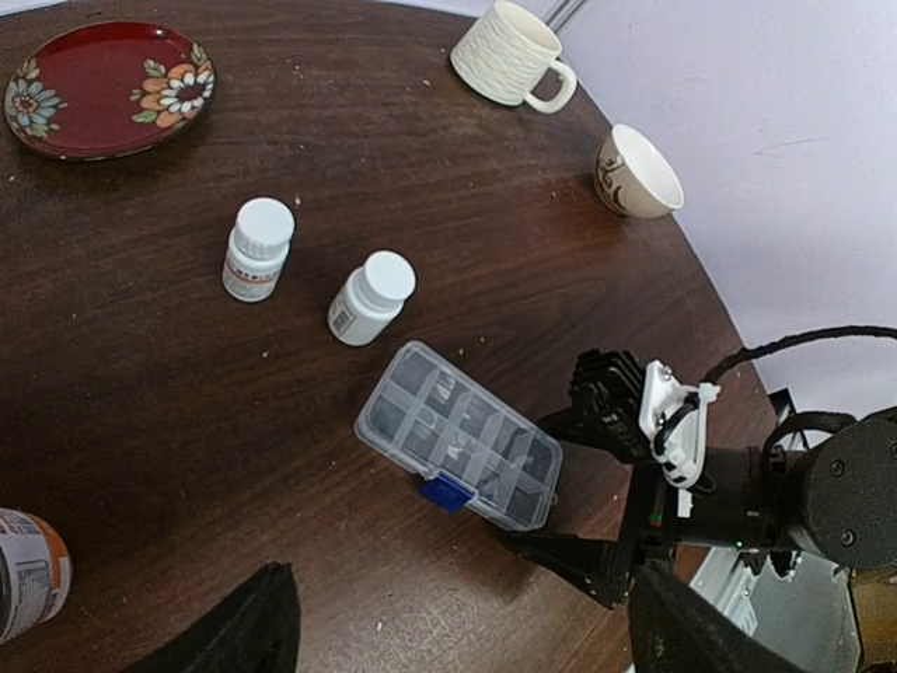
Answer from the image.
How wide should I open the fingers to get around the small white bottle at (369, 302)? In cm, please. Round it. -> 3
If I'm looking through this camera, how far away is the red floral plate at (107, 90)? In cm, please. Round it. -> 23
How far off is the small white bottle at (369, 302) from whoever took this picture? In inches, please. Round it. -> 9
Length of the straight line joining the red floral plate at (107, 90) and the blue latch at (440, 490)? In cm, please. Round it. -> 36
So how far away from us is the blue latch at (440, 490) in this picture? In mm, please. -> 257
